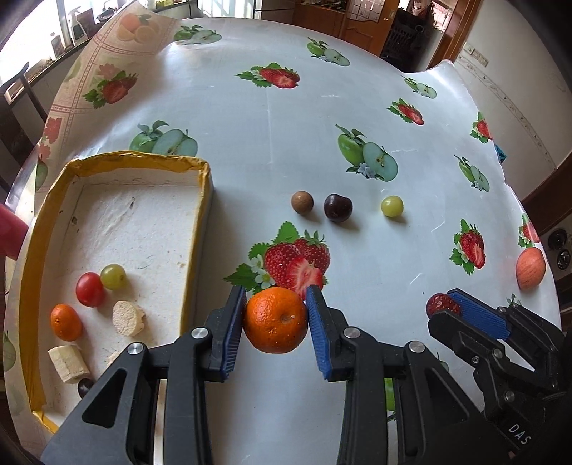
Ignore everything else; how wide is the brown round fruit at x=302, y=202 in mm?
about 21 mm
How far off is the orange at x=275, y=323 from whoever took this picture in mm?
about 98 mm
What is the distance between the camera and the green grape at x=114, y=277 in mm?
about 150 mm
